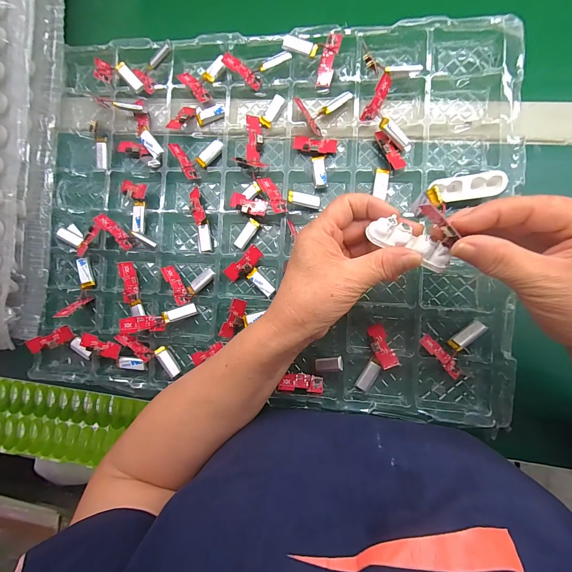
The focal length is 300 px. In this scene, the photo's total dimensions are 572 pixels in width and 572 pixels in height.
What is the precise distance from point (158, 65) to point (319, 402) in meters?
0.39

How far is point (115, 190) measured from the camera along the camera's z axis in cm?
33.7

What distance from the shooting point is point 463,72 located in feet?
0.99

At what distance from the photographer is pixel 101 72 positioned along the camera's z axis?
0.33 metres

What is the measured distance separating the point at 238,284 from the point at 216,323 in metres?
0.05

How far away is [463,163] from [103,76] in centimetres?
38.3

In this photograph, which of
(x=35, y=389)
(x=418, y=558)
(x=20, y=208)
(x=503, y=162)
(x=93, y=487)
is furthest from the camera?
(x=35, y=389)

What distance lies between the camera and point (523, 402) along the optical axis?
1.030 ft

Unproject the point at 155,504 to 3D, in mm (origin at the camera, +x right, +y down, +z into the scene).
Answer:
(-99, 166, 220)

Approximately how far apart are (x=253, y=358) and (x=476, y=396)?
0.694ft

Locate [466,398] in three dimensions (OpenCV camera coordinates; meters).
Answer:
(0.168, 0.106, 0.282)

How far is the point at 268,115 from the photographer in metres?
0.32

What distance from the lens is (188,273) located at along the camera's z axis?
0.33 metres

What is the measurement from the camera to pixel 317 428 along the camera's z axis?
24.7 centimetres

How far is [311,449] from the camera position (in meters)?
0.23

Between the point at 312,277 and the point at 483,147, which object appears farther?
the point at 483,147

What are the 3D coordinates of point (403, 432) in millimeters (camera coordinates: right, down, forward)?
(97, 121, 246)

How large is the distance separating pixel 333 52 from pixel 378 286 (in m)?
0.24

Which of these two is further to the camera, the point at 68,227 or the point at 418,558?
the point at 68,227

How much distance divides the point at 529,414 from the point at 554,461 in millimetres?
43

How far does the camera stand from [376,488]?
0.665 feet

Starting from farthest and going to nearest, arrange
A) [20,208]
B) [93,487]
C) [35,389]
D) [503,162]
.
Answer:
[35,389] > [20,208] > [503,162] > [93,487]

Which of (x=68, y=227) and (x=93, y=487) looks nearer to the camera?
(x=93, y=487)
